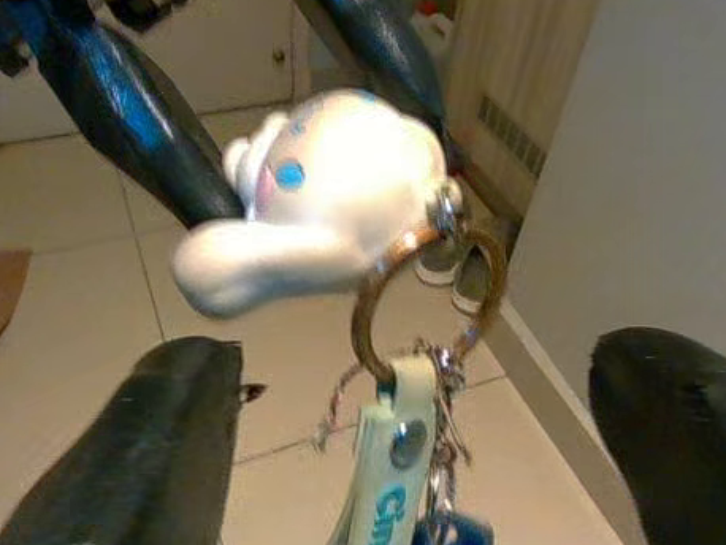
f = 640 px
(1) Between the point at [541, 227] and the point at [506, 13], which is at greater depth? Reply in plain English.
Solution: The point at [506, 13].
(2) Need the farther of the point at [118, 8] and the point at [365, 178] from the camera. Reply in plain English.
Solution: I think the point at [118, 8].
(3) depth from camera for the point at [685, 412]
Reply in plain English.
Solution: About 2.9 in from the camera.
(4) how far away is the point at [10, 344] from the camera in this shot
Reply in plain English.
Solution: The camera is 40.9 in from the point at [10, 344].
